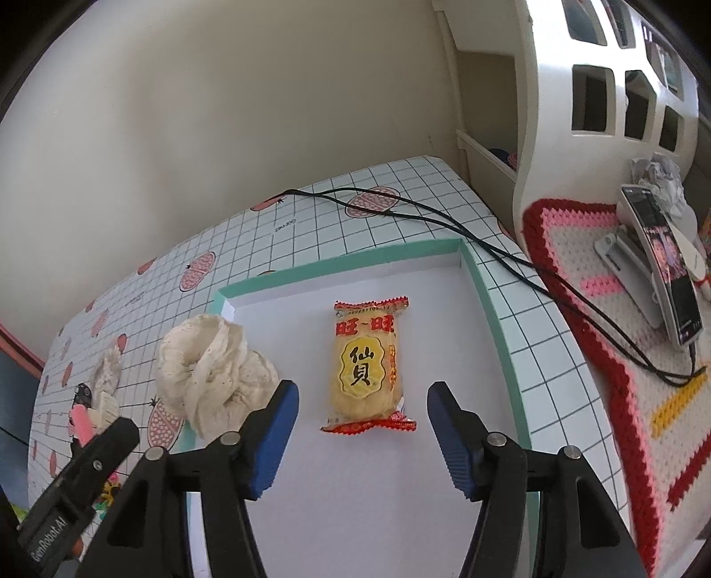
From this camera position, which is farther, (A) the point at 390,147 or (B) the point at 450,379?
(A) the point at 390,147

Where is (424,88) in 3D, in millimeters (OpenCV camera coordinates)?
(108, -376, 331)

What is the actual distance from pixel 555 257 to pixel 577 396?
0.137 m

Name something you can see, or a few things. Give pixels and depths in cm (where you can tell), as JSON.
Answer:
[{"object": "phone", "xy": [666, 271]}, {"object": "crocheted mat", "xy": [622, 355]}, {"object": "tray", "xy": [474, 355], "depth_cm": 17.6}, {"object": "black cable", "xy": [447, 222]}]

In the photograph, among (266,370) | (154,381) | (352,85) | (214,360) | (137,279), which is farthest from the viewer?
(137,279)

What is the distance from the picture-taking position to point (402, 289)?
22.3 cm

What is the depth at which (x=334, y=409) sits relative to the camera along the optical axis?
160mm

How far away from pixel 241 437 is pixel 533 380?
177mm

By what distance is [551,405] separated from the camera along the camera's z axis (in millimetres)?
143

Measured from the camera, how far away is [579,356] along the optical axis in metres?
0.154

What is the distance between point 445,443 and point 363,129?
47.3 centimetres

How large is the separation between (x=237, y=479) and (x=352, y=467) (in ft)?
0.368

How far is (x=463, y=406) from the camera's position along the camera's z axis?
159 mm

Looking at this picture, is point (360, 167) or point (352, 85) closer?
point (352, 85)

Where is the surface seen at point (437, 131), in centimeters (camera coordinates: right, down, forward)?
(14.0, -32.8, 39.9)

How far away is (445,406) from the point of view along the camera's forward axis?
0.299 feet

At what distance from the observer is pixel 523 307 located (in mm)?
189

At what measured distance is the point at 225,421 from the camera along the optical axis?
16.0 cm
